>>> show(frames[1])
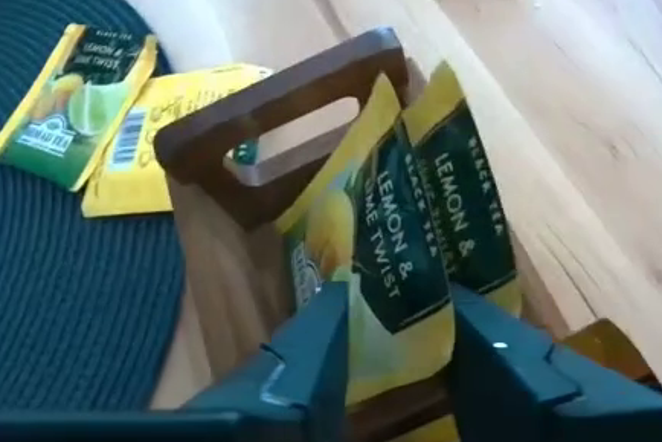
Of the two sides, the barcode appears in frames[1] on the left.
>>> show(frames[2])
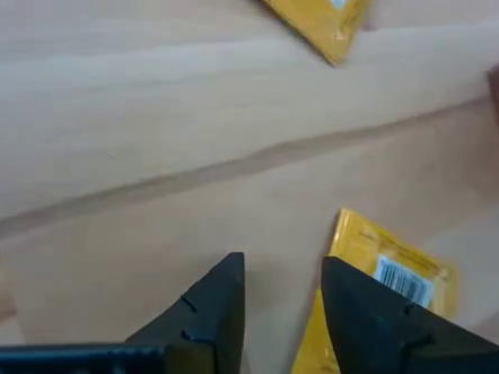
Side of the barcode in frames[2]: right.
